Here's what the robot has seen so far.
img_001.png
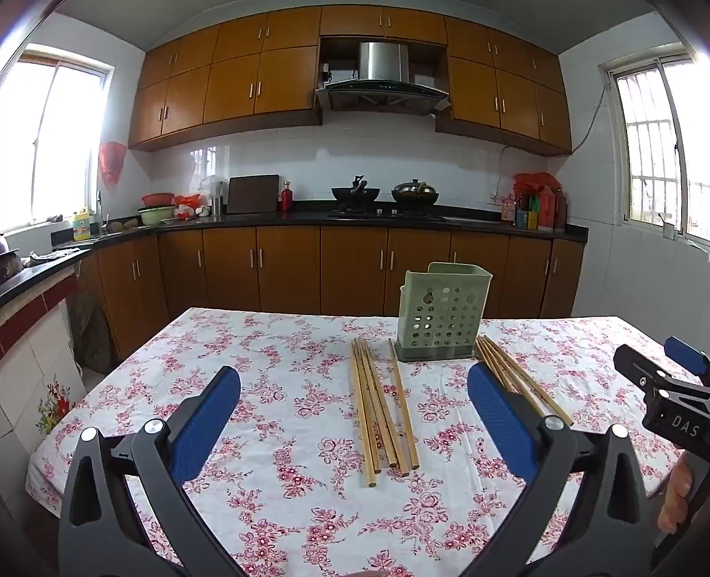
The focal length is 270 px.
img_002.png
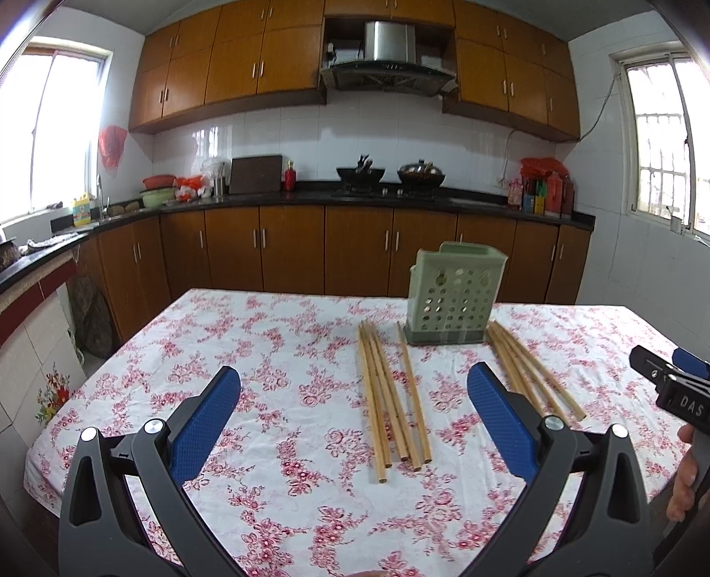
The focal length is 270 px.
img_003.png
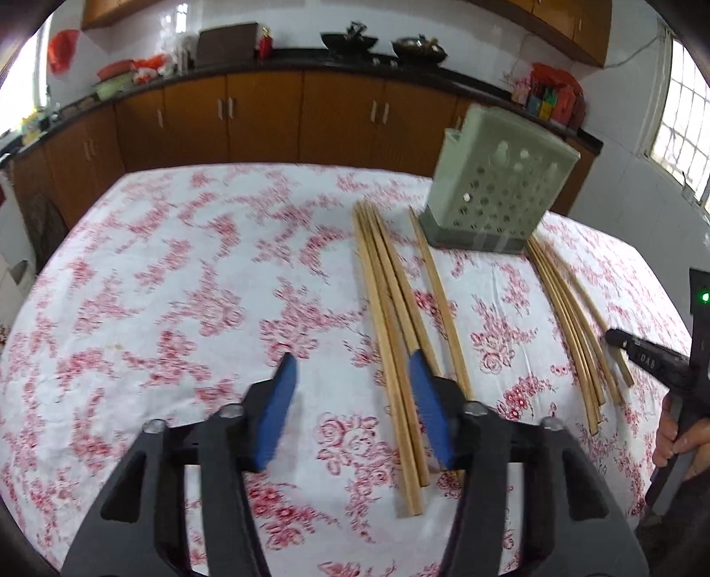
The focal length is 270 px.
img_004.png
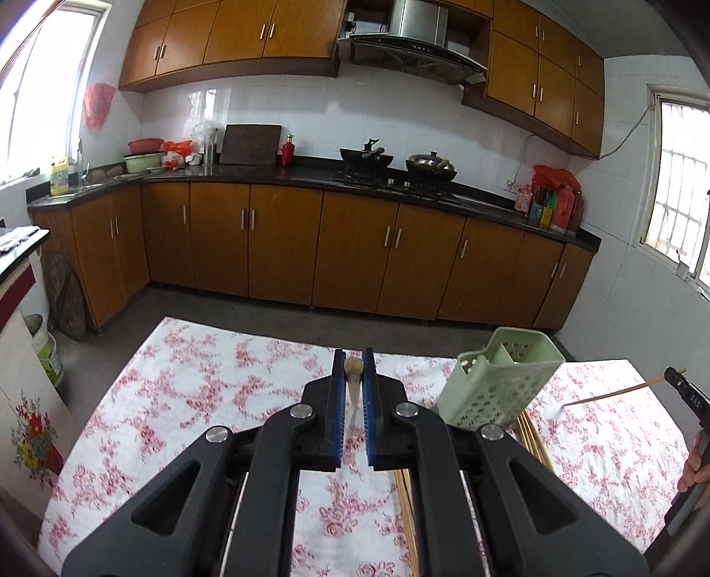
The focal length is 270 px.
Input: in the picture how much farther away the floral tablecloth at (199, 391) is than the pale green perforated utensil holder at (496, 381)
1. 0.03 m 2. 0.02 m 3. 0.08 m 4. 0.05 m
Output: 4.
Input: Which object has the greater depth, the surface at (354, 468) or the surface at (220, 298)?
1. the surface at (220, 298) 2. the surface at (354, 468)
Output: 1.
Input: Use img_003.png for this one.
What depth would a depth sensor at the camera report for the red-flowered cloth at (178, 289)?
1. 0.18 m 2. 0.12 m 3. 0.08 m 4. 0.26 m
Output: 1.
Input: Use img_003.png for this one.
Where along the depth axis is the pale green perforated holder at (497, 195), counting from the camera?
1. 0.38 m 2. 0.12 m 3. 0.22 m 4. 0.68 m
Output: 3.
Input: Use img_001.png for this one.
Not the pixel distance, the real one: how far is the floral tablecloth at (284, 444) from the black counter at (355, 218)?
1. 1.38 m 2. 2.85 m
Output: 1.
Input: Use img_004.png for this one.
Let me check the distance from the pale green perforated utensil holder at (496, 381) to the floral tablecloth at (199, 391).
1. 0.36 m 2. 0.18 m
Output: 1.
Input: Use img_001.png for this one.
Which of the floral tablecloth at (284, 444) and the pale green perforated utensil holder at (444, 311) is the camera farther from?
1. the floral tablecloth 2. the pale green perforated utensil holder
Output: 2.
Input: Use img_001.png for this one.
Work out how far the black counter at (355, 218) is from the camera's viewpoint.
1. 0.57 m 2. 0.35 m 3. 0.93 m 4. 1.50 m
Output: 4.
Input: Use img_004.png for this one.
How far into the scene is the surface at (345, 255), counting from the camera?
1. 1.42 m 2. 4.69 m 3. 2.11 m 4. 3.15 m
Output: 1.
